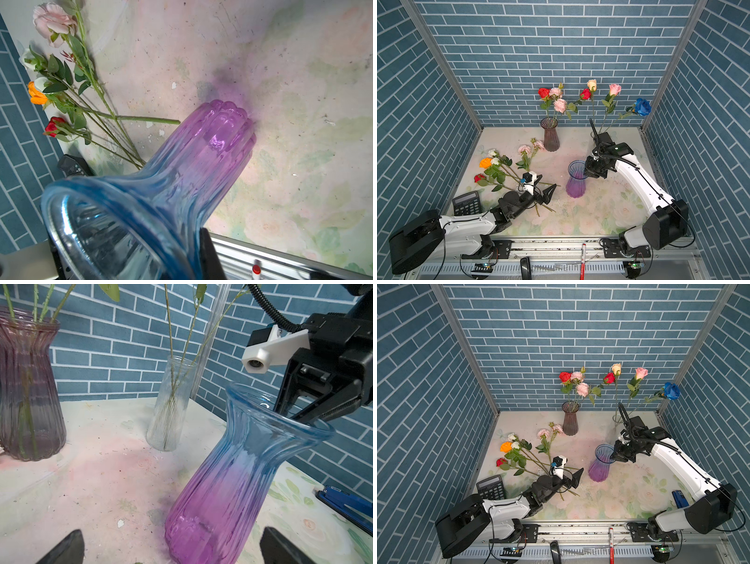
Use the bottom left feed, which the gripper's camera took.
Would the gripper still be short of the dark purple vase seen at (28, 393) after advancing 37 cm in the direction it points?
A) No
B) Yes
A
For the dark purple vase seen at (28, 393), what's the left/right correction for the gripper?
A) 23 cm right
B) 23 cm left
B
